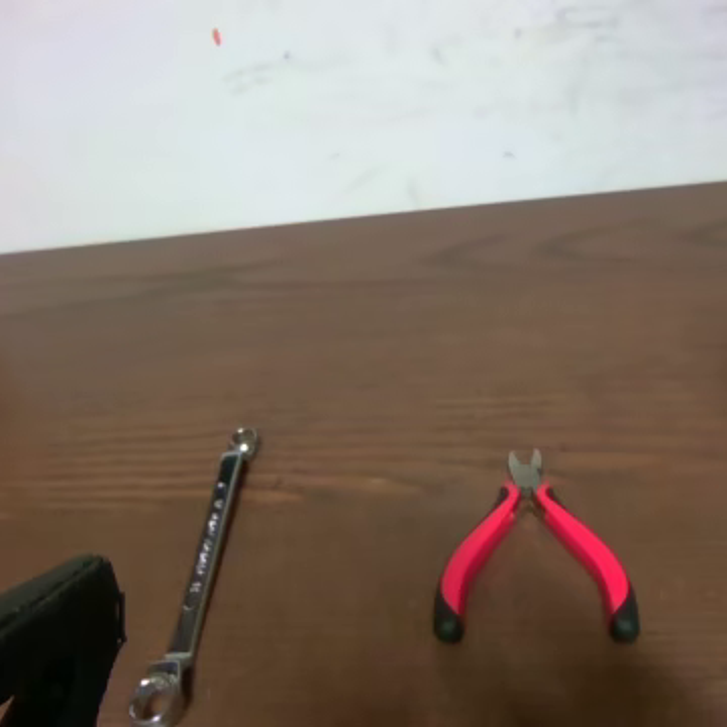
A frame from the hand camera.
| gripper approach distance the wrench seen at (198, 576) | 15.4 centimeters |
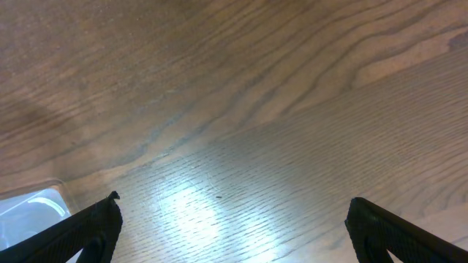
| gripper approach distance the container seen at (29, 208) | 12.2 centimeters |
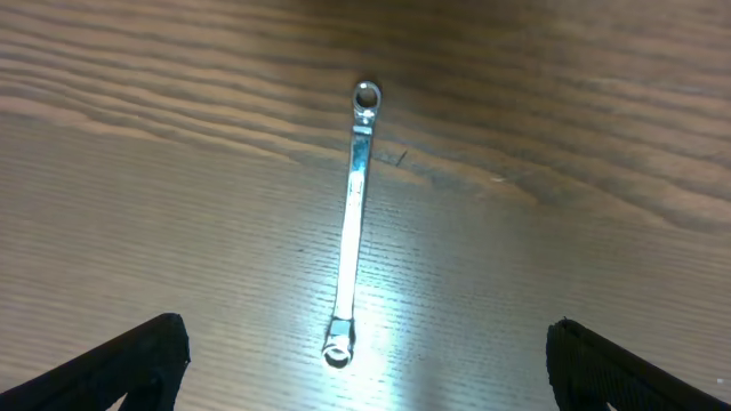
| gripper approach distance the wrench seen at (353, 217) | 11.7 centimeters |
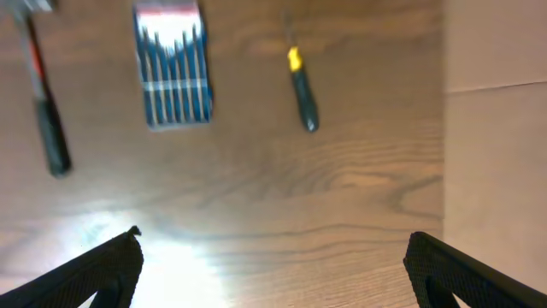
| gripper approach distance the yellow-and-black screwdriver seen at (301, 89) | 25.9 centimeters |
